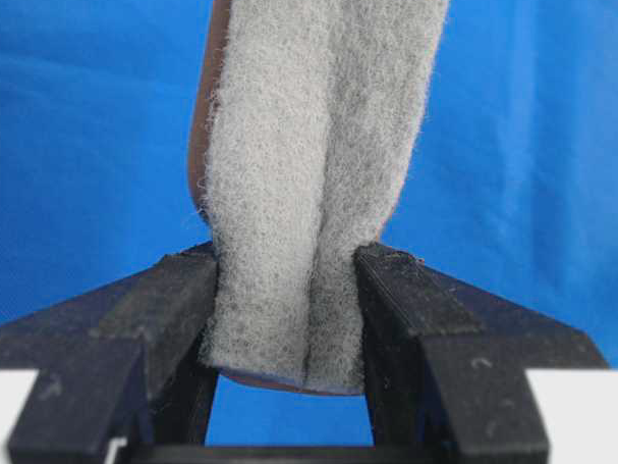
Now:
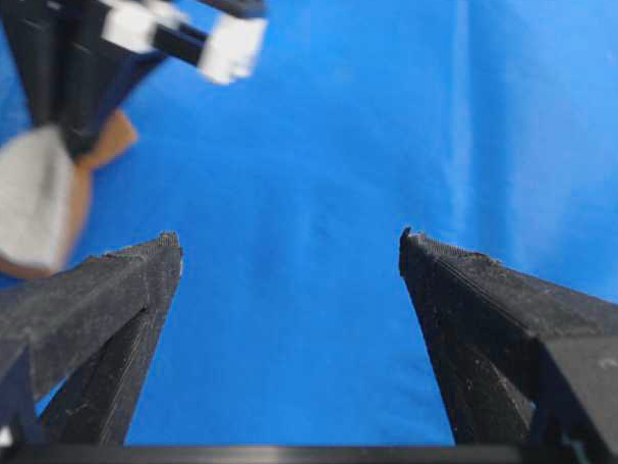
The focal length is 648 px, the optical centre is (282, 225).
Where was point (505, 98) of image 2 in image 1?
[583, 36]
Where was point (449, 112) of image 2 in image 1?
[511, 56]
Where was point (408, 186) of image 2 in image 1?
[453, 156]
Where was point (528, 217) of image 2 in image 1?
[597, 201]
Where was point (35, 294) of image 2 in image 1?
on the gripper
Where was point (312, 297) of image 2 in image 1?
hidden
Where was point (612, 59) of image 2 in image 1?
out of view
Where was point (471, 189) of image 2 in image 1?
[531, 161]
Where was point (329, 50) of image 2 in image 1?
out of view
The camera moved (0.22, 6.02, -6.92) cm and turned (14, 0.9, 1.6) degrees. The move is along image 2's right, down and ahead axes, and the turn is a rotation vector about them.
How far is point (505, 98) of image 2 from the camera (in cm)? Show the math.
Same point in image 1: (583, 36)
Lens distortion: small
Without the rotation = (583, 36) rotated by (-14, -0.9, -1.6) degrees = (556, 192)
Disparity in y = 192 − 98 = 94 px
Pixels from centre = 192 − 225 = -33 px
Depth = (focal length × move down − pixels from centre × move ahead) ÷ disparity = (648 × 6.02 − (-33) × (-6.92)) ÷ 94 = (3900.96 − 228.36) ÷ 94 = 3672.6 ÷ 94 = 39.1 cm
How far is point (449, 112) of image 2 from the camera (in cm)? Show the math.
Same point in image 1: (511, 56)
Lens distortion: small
Without the rotation = (511, 56) rotated by (-14, -0.9, -1.6) degrees = (490, 213)
Disparity in y = 213 − 112 = 101 px
Pixels from centre = 213 − 225 = -12 px
Depth = (focal length × move down − pixels from centre × move ahead) ÷ disparity = (648 × 6.02 − (-12) × (-6.92)) ÷ 101 = (3900.96 − 83.04) ÷ 101 = 3817.92 ÷ 101 = 37.8 cm
